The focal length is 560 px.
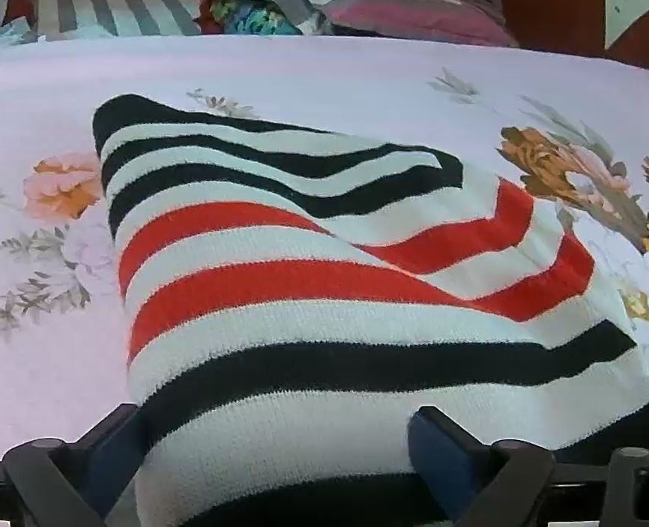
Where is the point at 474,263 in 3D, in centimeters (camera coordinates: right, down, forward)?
(6.4, 0.0, 23.4)

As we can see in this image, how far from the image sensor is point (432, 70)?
519 mm

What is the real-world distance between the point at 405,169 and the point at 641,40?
1059mm

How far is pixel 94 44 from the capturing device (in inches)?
17.06

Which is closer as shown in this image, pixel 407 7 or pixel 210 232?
pixel 210 232

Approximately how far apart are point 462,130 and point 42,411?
0.370 meters

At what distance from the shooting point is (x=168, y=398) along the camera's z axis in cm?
13.7

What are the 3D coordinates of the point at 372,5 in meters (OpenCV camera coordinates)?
(0.091, -0.465, 0.936)

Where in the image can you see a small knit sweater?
[320, 289]

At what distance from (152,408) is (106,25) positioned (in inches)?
53.94

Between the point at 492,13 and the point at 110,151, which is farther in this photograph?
the point at 492,13

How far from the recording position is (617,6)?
1034 millimetres

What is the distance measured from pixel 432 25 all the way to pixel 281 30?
11.49 inches

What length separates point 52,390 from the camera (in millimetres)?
191

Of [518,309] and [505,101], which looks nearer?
[518,309]

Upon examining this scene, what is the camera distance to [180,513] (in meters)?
0.121

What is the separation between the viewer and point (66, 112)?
34.1cm

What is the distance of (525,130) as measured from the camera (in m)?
0.464
